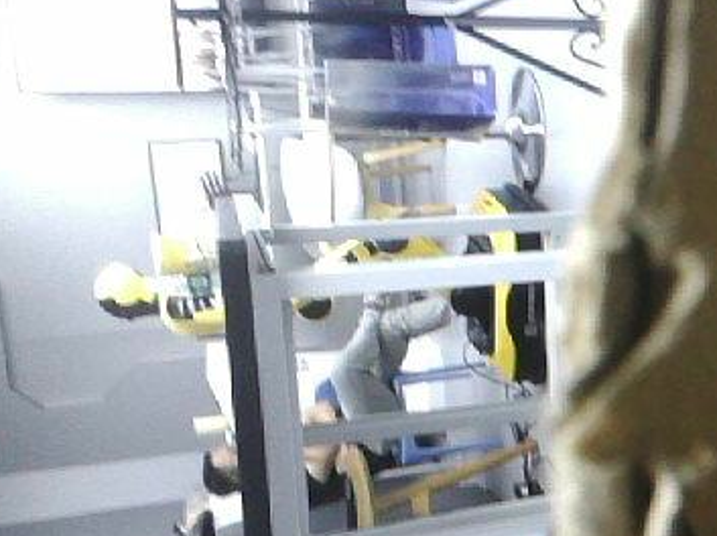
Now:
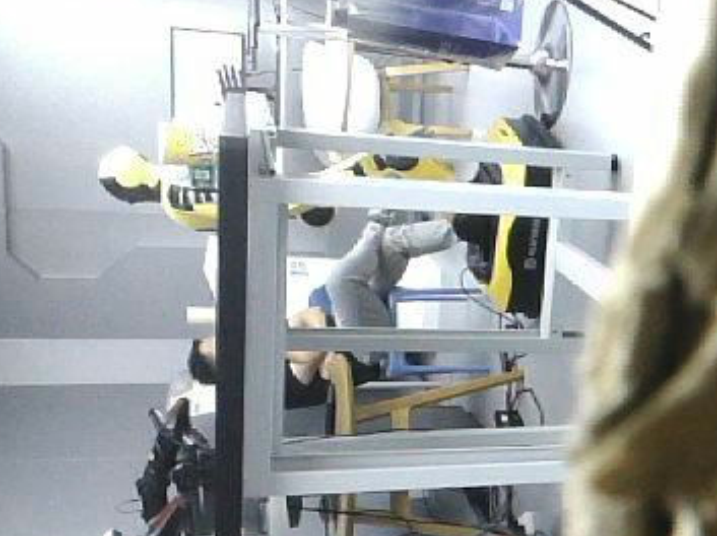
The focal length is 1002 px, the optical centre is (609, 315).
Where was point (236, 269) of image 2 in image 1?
[247, 370]
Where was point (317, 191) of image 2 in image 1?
[313, 284]
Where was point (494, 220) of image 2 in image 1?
[490, 290]
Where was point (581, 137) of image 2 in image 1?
[564, 198]
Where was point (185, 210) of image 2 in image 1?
[186, 319]
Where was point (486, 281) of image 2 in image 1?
[489, 353]
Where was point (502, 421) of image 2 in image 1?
[522, 493]
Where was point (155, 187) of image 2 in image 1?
[153, 301]
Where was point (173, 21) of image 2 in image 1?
[150, 135]
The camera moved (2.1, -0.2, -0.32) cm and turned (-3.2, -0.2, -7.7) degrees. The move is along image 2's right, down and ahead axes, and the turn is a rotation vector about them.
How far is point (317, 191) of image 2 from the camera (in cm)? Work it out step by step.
In image 1: (313, 284)
Lens distortion: small
With the camera's turn undone = (313, 284) rotated by (3.2, 0.2, 7.7) degrees = (326, 189)
Parallax in x = 326 - 317 = 9 px, too small to triangulate
Estimated depth: about 166.5 cm
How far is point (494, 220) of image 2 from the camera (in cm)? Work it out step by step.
In image 1: (490, 290)
Lens distortion: small
With the camera's turn undone = (490, 290) rotated by (3.2, 0.2, 7.7) degrees = (501, 218)
Parallax in x = 501 - 494 = 7 px, too small to triangulate
Estimated depth: about 330.5 cm
